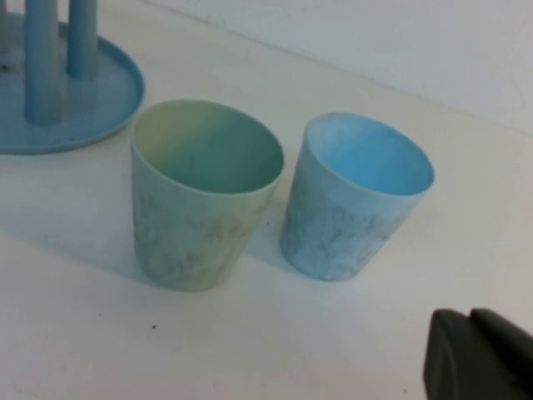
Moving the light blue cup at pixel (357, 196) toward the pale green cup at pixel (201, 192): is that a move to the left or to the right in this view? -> left
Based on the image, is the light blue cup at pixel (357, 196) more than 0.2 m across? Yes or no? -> no
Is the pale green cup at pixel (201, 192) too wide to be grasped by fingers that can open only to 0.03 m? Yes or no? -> yes
